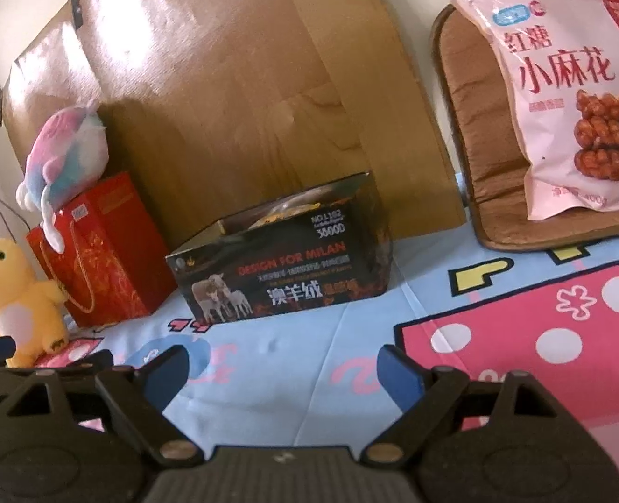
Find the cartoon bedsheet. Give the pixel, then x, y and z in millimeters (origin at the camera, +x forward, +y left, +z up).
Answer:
[300,332], at (262, 7, -62)

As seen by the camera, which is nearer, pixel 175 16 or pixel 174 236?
pixel 175 16

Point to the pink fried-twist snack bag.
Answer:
(571, 94)

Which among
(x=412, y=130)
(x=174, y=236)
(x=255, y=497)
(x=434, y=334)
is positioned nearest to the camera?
(x=255, y=497)

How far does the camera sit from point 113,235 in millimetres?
403

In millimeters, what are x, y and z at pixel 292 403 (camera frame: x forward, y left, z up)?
(196, 9, -91)

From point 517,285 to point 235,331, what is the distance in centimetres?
23.3

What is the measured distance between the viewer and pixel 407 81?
29.5 centimetres

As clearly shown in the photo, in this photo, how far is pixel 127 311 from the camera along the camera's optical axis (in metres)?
0.44

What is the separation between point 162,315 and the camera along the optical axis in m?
0.41

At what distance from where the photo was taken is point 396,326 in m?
0.22

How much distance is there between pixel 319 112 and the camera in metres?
0.33

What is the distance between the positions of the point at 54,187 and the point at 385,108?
40.3 cm

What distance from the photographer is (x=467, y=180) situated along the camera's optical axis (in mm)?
322

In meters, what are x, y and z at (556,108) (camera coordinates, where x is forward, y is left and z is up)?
(0.202, -0.192, 0.112)

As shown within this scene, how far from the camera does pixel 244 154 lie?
1.241 ft

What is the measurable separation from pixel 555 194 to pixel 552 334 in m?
0.15

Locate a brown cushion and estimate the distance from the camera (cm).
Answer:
(477,122), 29.4 cm

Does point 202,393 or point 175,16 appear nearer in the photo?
point 202,393

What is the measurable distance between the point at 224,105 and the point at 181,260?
17.8 cm
